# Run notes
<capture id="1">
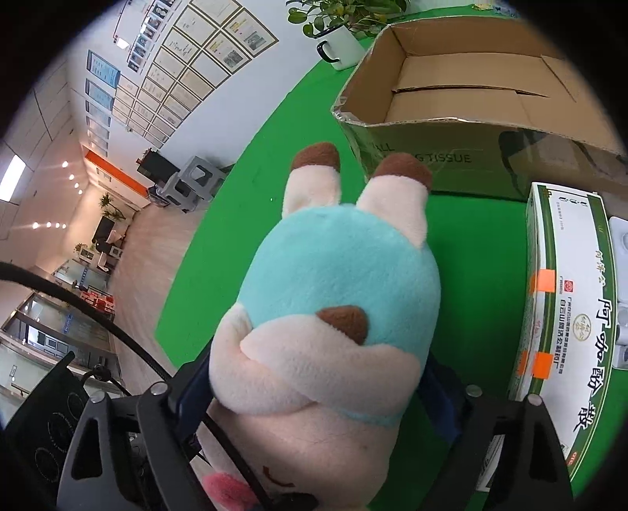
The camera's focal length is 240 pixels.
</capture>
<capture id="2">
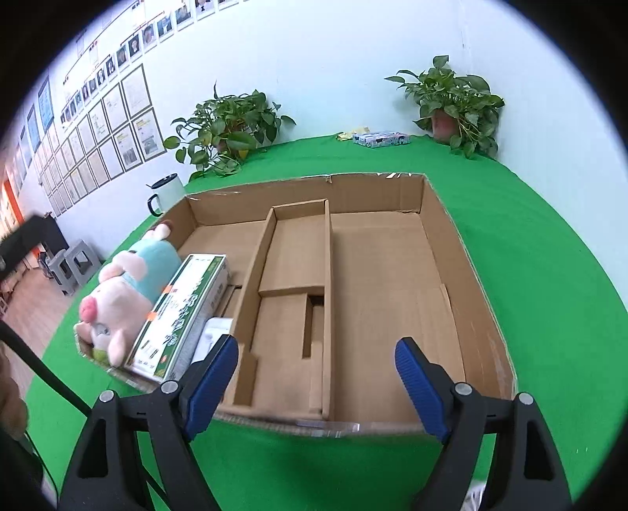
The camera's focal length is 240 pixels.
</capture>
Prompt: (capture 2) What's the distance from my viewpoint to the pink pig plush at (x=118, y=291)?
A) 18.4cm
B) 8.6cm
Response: A)

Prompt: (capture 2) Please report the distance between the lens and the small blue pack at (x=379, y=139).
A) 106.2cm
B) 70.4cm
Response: B)

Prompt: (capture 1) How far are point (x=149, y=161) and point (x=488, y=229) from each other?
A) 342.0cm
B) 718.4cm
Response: A)

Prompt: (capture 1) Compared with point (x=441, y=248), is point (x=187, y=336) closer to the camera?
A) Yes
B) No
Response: B)

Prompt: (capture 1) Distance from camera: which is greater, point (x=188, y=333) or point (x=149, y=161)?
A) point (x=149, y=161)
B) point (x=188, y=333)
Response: A)

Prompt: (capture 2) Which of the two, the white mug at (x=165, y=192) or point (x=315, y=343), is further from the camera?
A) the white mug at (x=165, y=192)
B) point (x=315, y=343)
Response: A)

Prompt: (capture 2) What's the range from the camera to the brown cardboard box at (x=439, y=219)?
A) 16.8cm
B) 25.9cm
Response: B)

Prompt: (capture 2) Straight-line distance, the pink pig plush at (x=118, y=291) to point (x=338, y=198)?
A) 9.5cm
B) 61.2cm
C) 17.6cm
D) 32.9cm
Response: D)

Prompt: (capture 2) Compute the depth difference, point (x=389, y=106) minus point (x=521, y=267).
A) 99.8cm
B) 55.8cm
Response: B)

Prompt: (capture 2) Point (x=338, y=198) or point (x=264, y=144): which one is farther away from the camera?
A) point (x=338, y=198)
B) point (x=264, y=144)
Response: B)

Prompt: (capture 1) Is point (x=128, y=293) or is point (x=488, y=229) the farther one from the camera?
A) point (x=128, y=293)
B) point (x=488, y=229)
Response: A)

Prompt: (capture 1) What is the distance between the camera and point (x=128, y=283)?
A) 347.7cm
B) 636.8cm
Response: A)

